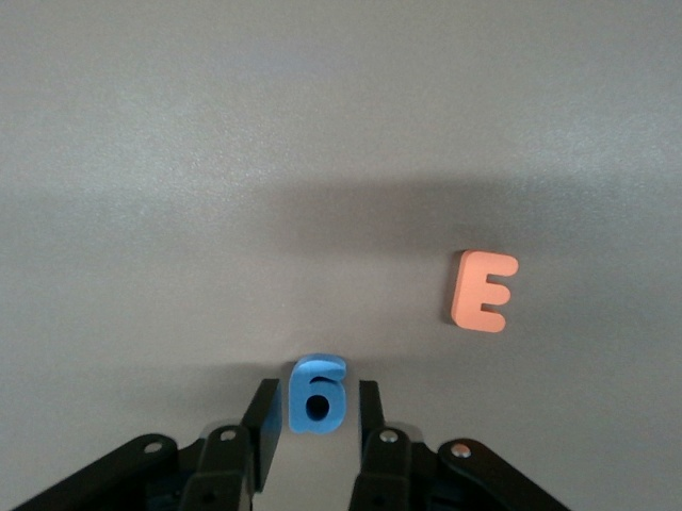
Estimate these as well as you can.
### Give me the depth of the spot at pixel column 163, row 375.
~6.9 in

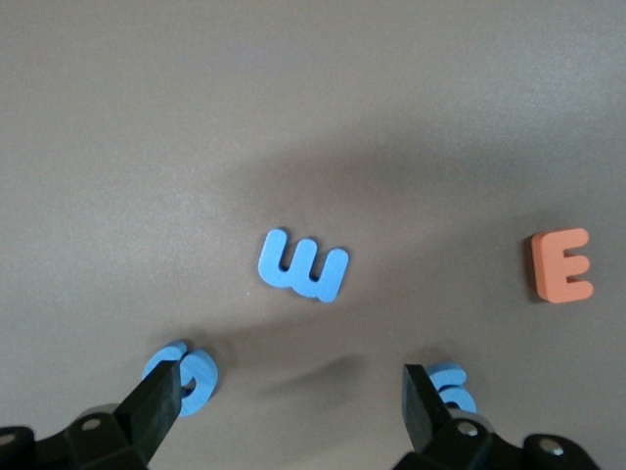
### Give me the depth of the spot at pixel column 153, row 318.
~6.8 in

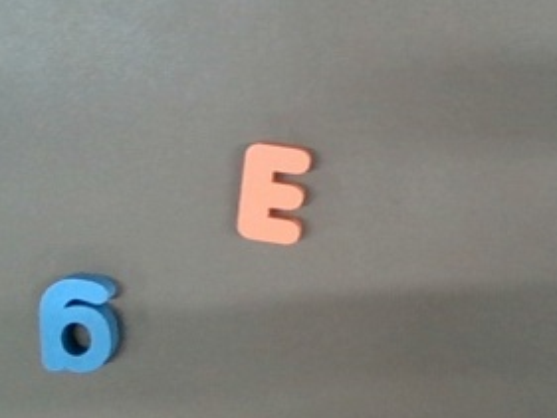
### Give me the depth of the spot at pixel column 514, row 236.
~9.9 in

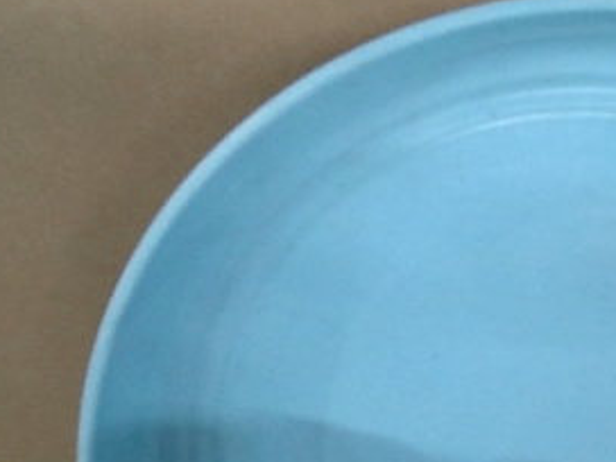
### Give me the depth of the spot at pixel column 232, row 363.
~7.3 in

